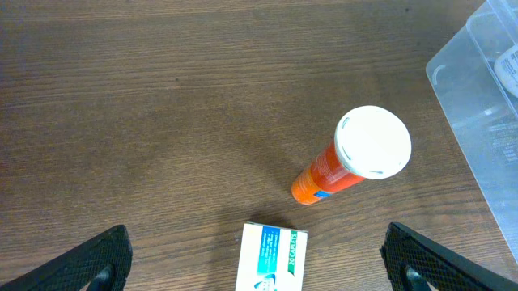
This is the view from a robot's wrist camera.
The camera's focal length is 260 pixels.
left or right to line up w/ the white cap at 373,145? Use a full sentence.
Relative to the end effector, the white cap at 373,145 falls on the right.
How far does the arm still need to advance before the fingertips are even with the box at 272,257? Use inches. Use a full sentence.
In the gripper's forward direction, the gap from the tips to the box at 272,257 measures 2.8 inches.
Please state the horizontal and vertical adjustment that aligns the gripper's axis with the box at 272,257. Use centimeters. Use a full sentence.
To line the gripper up with the box at 272,257 in its own frame, it should move 1.0 centimeters to the right and 9.1 centimeters down.
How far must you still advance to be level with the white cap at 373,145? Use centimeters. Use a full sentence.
Depth-wise, along the approach, the white cap at 373,145 lies in front of the fingers by 3.4 centimeters.
